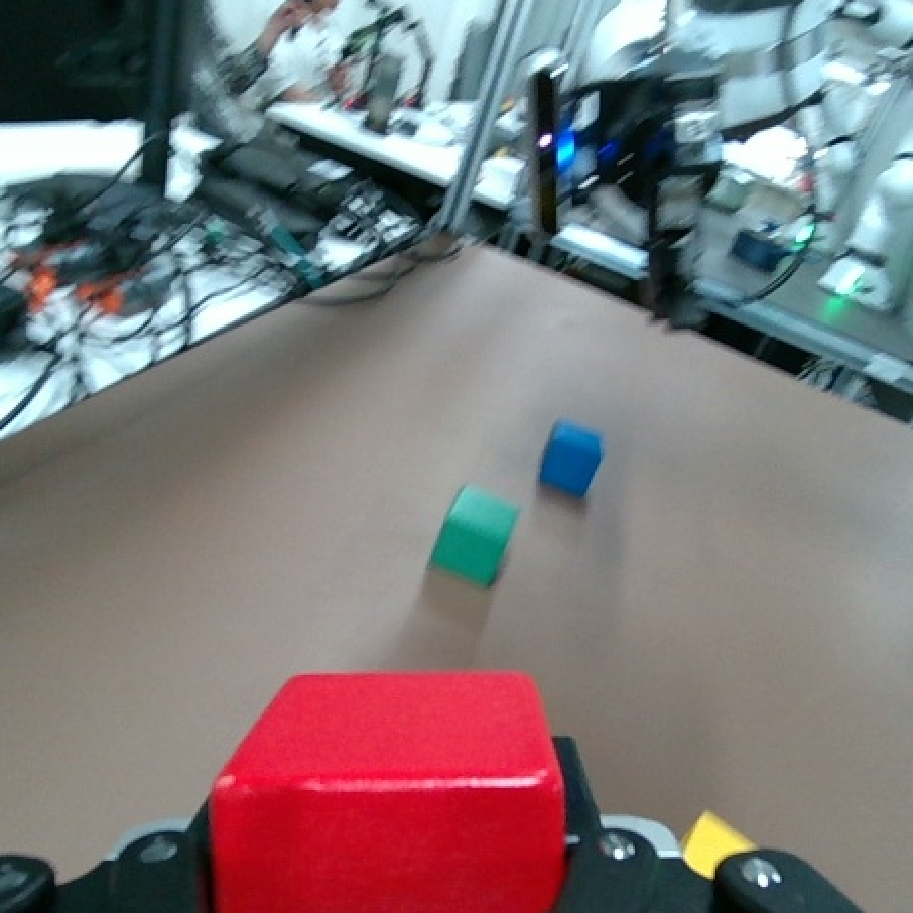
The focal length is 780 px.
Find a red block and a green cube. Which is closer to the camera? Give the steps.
Red block: pixel (389, 807), depth ≈ 11.0 cm
Green cube: pixel (478, 525), depth ≈ 58.2 cm
Comparison: 11.0 < 58.2
Answer: red block
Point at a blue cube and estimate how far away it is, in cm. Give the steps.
Pixel: (573, 454)
Endpoints: (562, 488), (582, 427)
Size in the image = √((582 − 562)² + (488 − 427)²) = 64 px
True size ≈ 6.3 cm
Depth = focal length × true size / size in the image = 780 × 6.3 / 64 = 76.8 cm
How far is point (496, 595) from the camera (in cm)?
59.3
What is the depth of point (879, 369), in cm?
204.5
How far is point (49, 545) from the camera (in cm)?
48.9
